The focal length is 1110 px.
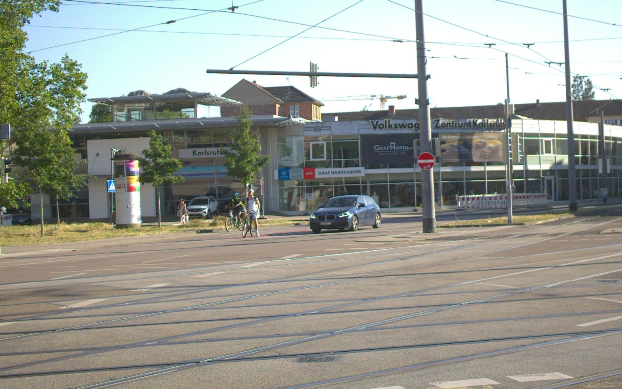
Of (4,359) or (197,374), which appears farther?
(4,359)

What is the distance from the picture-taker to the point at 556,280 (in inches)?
709

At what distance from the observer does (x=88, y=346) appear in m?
11.7

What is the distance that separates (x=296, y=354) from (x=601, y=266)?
456 inches

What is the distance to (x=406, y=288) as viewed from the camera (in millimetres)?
17325

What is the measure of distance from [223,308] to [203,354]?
177 inches

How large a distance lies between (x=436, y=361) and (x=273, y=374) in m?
1.58

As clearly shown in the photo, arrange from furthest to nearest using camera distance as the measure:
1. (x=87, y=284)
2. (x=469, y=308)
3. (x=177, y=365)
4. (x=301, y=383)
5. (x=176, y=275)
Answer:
(x=176, y=275) > (x=87, y=284) > (x=469, y=308) > (x=177, y=365) > (x=301, y=383)

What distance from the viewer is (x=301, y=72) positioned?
39.5 m

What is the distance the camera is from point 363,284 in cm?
1872

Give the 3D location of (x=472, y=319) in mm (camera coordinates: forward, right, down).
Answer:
(12949, 1910, 1490)

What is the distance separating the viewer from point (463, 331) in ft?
39.1

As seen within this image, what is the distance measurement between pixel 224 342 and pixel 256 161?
57.1 m

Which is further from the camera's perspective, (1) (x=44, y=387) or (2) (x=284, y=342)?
(2) (x=284, y=342)

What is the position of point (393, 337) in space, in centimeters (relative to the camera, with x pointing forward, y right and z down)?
(1152, 88, 151)

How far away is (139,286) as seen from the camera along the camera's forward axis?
64.2ft

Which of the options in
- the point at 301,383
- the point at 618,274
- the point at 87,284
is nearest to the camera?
the point at 301,383

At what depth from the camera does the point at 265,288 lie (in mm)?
18100

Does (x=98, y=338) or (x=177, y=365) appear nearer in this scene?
(x=177, y=365)

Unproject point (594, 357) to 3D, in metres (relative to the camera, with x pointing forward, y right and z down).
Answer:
(9.80, 2.52, 1.46)

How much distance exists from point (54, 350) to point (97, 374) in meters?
1.90

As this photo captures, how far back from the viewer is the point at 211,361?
10.3 m

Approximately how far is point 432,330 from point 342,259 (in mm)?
13924
